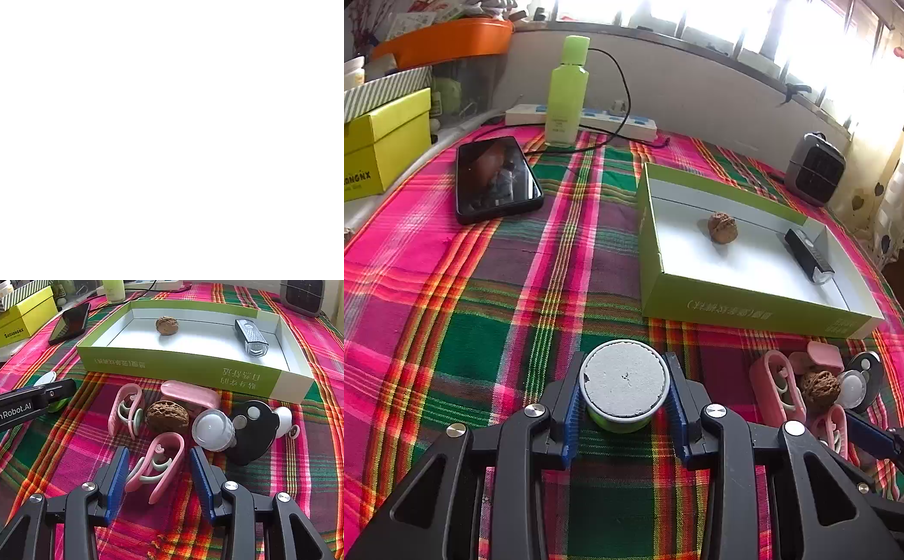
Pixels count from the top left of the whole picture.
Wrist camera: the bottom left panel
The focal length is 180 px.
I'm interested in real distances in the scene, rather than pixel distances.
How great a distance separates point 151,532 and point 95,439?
0.087 metres

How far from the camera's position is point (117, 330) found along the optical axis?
23.2 cm

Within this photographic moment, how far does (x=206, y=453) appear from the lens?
132 mm

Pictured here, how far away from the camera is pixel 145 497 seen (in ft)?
0.377

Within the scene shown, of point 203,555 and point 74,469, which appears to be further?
point 74,469

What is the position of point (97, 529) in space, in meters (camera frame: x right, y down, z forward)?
(-0.048, 0.075, 0.101)

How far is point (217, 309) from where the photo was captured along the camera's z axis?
22.5cm

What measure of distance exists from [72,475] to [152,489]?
0.065 metres

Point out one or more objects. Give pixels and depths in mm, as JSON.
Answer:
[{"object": "tray", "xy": [182, 365], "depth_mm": 153}, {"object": "pink clip", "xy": [158, 466], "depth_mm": 113}]

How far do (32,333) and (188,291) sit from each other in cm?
41.0

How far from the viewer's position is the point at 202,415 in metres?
0.127

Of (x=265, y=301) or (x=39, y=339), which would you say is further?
(x=265, y=301)

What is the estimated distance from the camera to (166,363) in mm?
155

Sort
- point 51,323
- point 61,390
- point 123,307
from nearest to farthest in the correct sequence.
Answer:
1. point 61,390
2. point 123,307
3. point 51,323

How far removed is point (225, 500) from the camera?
3.03 inches

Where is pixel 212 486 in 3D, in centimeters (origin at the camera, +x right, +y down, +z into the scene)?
(1.9, 3.1, 8.0)

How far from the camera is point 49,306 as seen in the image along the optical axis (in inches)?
13.54

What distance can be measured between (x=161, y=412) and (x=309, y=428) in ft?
0.453
